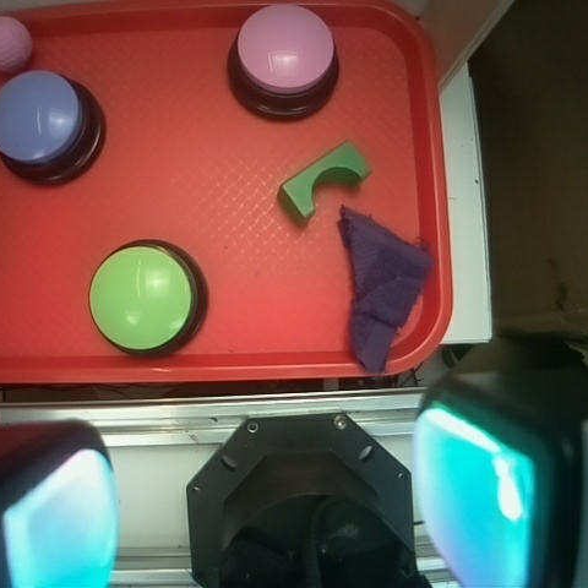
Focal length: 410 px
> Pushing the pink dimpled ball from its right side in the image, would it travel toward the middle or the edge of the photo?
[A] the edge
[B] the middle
A
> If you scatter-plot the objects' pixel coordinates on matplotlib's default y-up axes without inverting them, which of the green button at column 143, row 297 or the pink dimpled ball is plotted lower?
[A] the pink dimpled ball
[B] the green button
A
